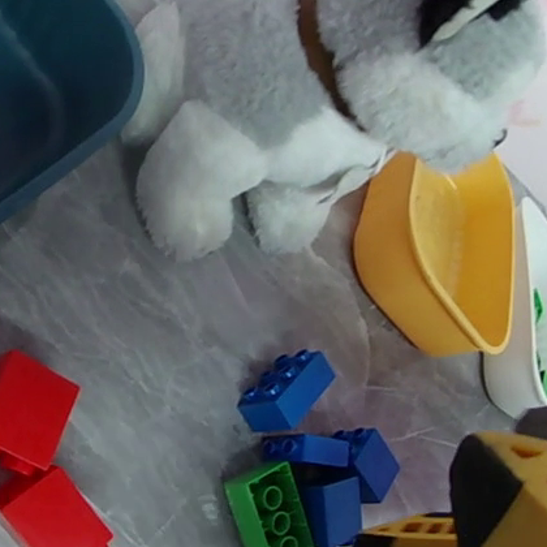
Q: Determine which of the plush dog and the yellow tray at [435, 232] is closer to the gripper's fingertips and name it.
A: the plush dog
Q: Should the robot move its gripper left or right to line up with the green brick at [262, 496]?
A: right
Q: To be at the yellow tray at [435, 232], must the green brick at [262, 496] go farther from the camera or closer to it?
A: farther
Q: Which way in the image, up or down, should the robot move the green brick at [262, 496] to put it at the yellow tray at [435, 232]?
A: up
